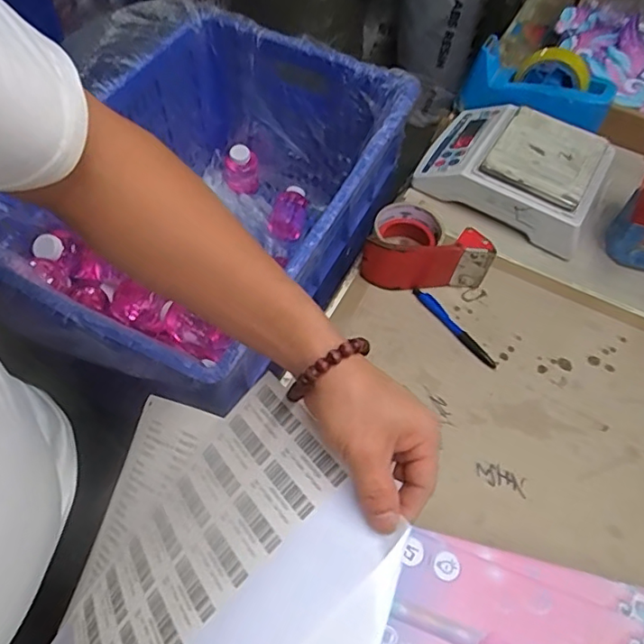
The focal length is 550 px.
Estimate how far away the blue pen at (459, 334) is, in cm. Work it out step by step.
Edges: (415, 289), (495, 368)
Actual span across the view ≈ 12.9 cm
Span in pixels = √((495 - 415)² + (368 - 289)²) = 112 px
Distance = focal length · actual span / span in pixels = 550 · 12.9 / 112 = 63.3 cm
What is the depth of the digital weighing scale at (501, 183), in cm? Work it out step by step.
Edges: (442, 132), (595, 204)
Actual span across the view ≈ 23.2 cm
Span in pixels = √((595 - 442)² + (204 - 132)²) = 169 px
Distance = focal length · actual span / span in pixels = 550 · 23.2 / 169 = 75.5 cm
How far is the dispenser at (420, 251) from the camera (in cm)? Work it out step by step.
Edges: (363, 250), (495, 250)
Actual span across the view ≈ 15.7 cm
Span in pixels = 495 - 363 = 132 px
Distance = focal length · actual span / span in pixels = 550 · 15.7 / 132 = 65.4 cm
